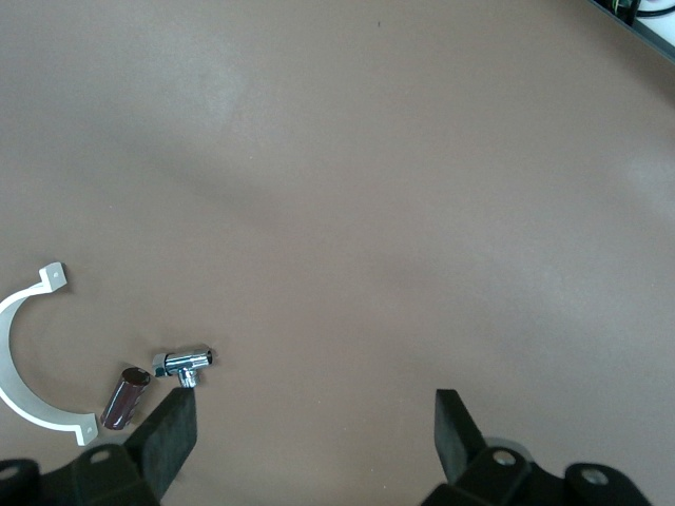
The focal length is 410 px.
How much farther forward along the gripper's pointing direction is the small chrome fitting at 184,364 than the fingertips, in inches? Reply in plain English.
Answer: The fingertips would draw level with the small chrome fitting at 184,364 after a forward move of 10.0in.
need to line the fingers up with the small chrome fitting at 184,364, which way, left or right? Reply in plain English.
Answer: Measured against the claw, the small chrome fitting at 184,364 lies left.
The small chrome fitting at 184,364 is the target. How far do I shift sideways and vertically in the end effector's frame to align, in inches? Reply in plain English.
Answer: To line the gripper up with the small chrome fitting at 184,364 in its own frame, it should move 6.0in left and 2.8in down.
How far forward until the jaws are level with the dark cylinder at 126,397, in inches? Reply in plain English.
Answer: Depth-wise, along the approach, the dark cylinder at 126,397 lies in front of the fingers by 10.0in.
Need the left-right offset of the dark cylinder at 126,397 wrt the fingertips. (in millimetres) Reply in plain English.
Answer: Lining my fingers up with the dark cylinder at 126,397 takes a sideways move of 216mm left.
